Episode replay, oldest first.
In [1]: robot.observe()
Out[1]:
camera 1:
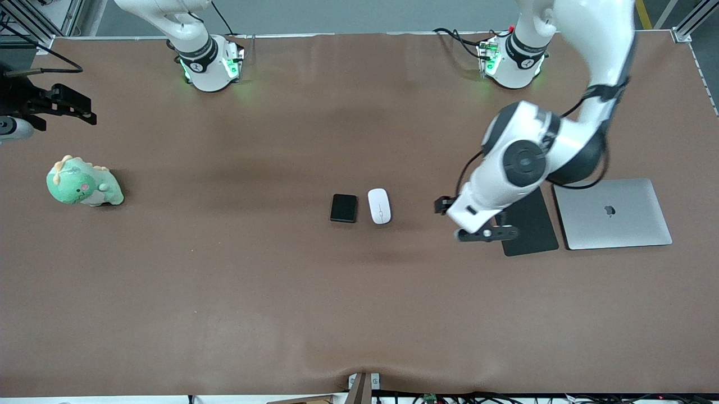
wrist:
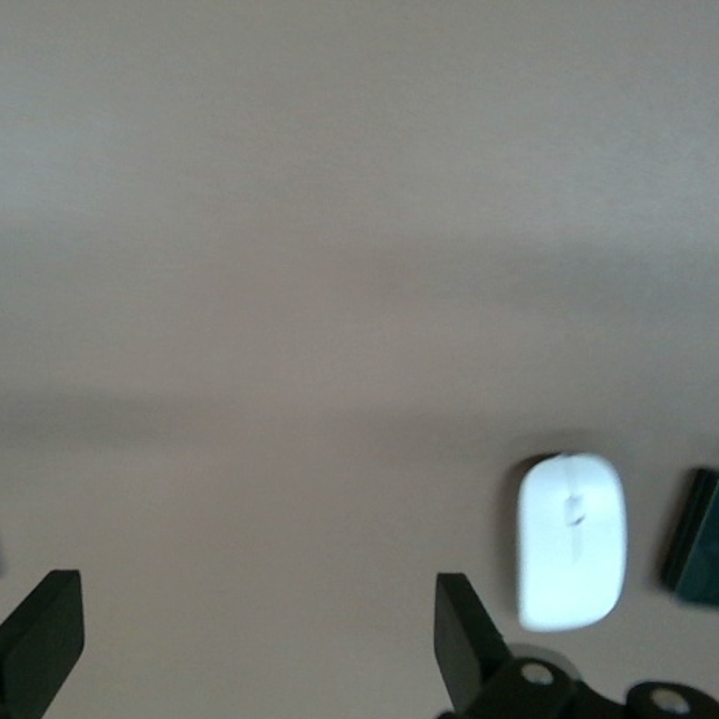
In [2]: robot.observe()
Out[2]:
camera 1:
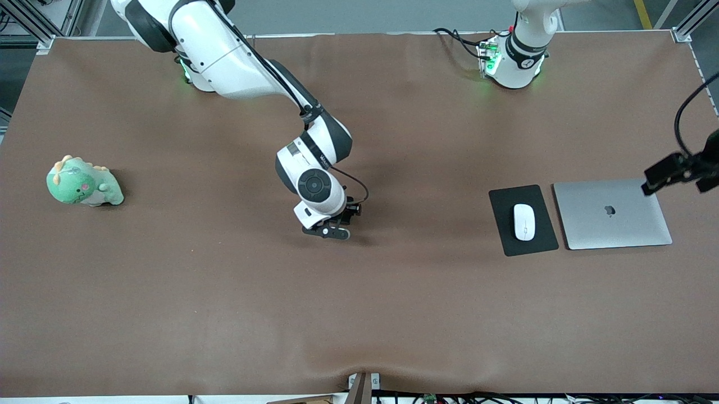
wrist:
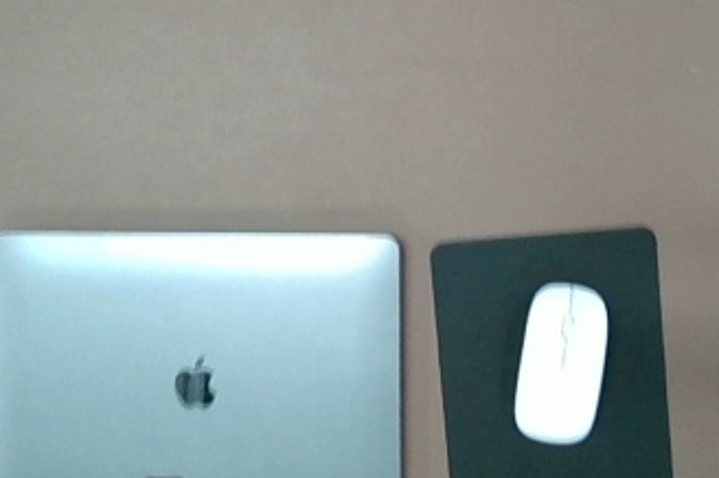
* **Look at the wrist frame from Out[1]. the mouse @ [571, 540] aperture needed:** 5.9 cm
